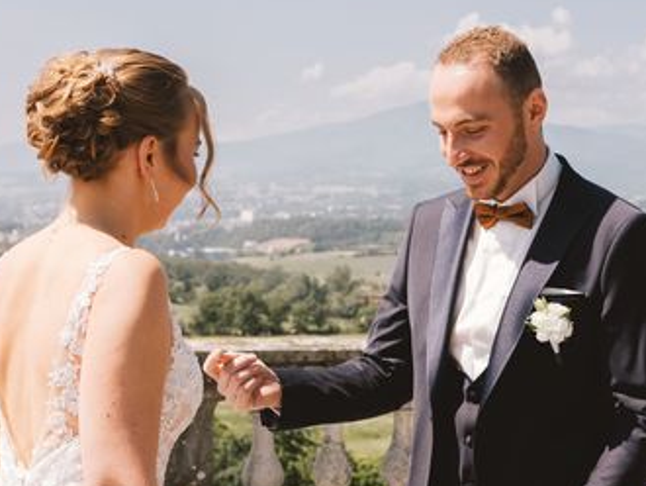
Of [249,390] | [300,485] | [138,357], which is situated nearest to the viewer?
[138,357]

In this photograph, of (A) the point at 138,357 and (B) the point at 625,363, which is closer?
(A) the point at 138,357

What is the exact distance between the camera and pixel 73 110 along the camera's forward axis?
2.20 m

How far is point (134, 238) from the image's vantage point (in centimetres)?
230

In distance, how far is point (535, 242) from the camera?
2548mm

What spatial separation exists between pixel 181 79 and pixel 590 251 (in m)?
0.93

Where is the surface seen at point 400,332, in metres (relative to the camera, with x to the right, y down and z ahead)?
(0.19, 0.22, 2.93)

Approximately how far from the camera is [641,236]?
2.44 meters

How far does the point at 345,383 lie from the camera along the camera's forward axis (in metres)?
2.92

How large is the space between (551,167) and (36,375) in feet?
3.93

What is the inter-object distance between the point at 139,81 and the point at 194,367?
0.56 meters

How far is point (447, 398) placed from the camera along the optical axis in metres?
2.60

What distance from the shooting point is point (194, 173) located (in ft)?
7.70

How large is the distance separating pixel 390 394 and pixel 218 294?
57.2 m

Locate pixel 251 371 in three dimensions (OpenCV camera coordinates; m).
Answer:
(-0.17, 0.31, 2.77)

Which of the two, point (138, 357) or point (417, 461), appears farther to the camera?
point (417, 461)

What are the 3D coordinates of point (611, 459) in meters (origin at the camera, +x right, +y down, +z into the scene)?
(0.59, 0.44, 2.37)

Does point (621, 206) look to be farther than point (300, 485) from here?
No

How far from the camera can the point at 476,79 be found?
2424 millimetres

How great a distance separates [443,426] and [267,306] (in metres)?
47.6

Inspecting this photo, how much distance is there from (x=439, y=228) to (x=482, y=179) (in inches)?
12.1

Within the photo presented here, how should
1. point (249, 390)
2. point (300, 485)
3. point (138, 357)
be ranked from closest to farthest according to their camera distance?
point (138, 357)
point (249, 390)
point (300, 485)

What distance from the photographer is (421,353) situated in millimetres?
2677
